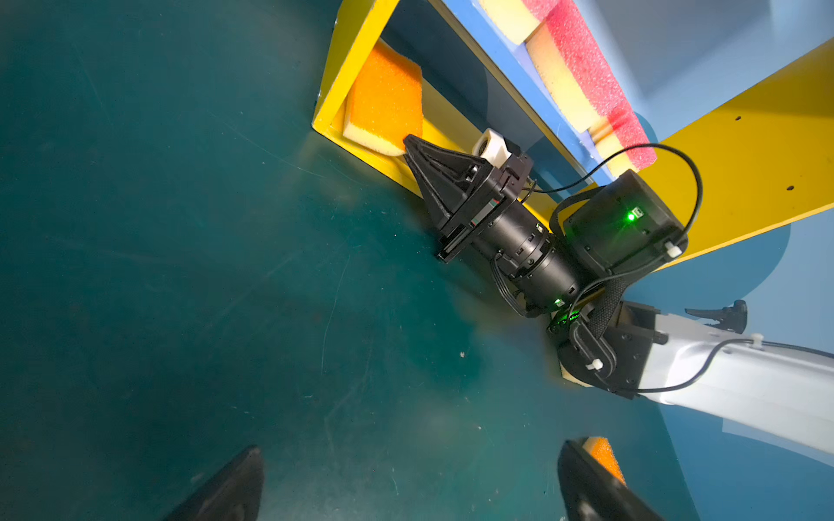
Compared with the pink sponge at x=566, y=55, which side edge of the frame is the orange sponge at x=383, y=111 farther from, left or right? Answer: right
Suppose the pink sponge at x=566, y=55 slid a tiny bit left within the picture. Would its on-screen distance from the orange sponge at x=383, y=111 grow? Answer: no
